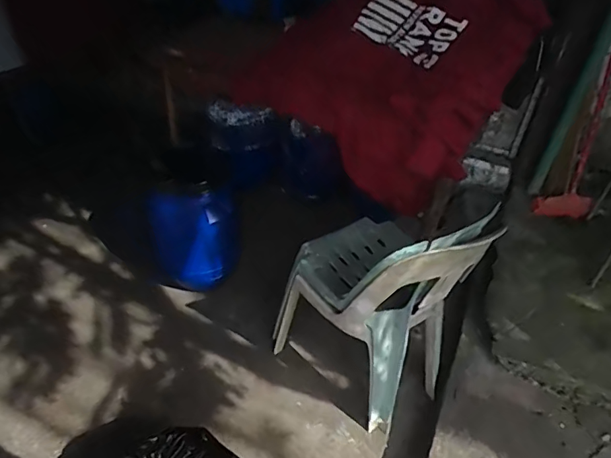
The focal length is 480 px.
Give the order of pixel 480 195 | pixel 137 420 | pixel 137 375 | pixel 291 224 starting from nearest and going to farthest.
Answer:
pixel 137 420, pixel 137 375, pixel 291 224, pixel 480 195

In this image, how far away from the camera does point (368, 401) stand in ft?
4.736

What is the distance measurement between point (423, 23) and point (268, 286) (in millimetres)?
994

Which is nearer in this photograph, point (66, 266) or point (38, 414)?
point (38, 414)

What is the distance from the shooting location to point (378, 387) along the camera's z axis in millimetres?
1409

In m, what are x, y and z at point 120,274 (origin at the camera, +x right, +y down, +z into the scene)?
(-0.703, 0.177, 1.833)

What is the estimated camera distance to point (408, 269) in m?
1.081

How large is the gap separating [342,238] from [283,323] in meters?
0.351

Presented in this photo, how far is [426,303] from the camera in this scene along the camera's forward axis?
48.93 inches

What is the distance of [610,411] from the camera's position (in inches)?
54.85

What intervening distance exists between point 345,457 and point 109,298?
3.400 ft

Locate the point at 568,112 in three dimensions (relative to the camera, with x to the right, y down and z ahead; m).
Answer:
(0.993, -0.437, 1.867)

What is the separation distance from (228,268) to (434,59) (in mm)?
983

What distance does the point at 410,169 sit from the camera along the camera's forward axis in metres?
1.452

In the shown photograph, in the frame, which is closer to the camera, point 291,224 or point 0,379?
point 0,379

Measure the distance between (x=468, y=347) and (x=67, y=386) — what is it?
50.99 inches

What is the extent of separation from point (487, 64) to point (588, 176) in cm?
96.9

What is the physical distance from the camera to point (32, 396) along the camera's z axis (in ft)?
4.861

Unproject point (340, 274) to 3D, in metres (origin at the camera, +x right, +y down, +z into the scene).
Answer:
(0.104, 0.138, 1.431)

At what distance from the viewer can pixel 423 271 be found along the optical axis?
110.8cm

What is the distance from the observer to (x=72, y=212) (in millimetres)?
2073

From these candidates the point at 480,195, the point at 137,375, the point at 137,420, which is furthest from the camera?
the point at 480,195
